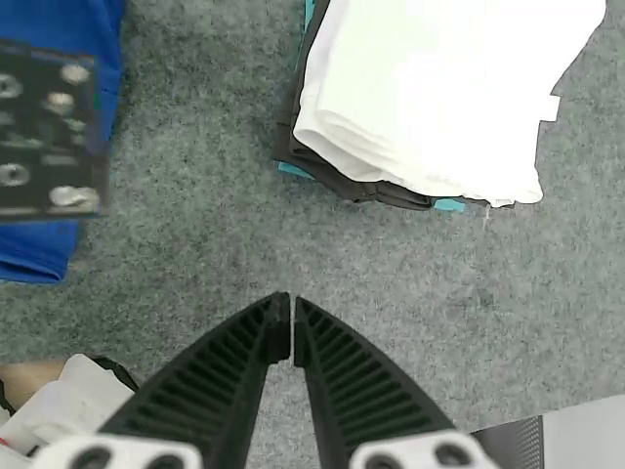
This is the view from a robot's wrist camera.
<question>Roughly how much farther back than the surface at column 67, row 133 is the surface at column 352, row 185? Give it in m. Digits only.</question>
<answer>0.146</answer>
<question>Roughly how much farther back than the surface at column 229, row 103 is the surface at column 511, row 333? Give it in m. Digits only.</question>
<answer>0.094</answer>
<question>Roughly how much farther back than the surface at column 356, row 124 is the surface at column 174, row 169? Give it in m. Digits only.</question>
<answer>0.032</answer>
<question>Compute the depth of the surface at column 528, row 43 in camera coordinates. Give it in m. Digits only.</question>
<answer>0.246</answer>
<question>Let me check the distance from the surface at column 352, row 185 to the surface at column 528, row 43. Give it in m. Digits only.</question>
<answer>0.126</answer>
